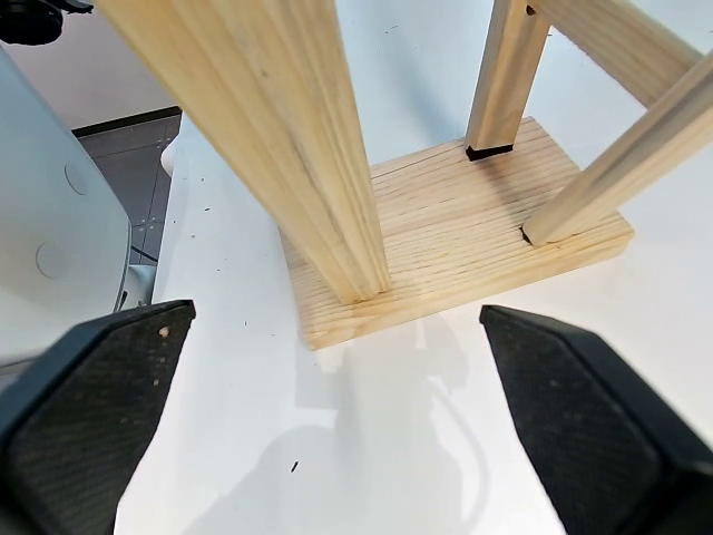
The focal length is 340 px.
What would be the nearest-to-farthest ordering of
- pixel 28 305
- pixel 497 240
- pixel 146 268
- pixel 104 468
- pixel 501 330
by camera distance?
pixel 104 468 → pixel 501 330 → pixel 28 305 → pixel 497 240 → pixel 146 268

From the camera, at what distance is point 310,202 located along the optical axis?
12.4 centimetres

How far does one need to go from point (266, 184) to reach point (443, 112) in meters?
0.275

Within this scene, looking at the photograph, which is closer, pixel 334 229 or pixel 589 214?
pixel 334 229

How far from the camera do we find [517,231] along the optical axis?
0.230m

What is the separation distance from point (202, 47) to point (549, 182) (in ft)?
0.804

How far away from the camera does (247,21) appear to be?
71 mm

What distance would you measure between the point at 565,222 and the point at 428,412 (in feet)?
0.453

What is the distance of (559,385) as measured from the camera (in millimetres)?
67

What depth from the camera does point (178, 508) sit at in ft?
0.704

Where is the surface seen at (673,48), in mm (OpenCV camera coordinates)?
(116, -86, 119)

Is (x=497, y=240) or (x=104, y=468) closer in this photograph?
(x=104, y=468)

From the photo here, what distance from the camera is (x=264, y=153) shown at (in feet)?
0.327

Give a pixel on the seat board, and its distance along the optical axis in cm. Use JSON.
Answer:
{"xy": [446, 245], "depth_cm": 23.5}

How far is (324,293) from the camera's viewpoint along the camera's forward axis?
0.238 metres

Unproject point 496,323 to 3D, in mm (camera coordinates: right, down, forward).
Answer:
(41, 10, 96)

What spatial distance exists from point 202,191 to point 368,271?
0.225 m

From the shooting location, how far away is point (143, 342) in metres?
0.077
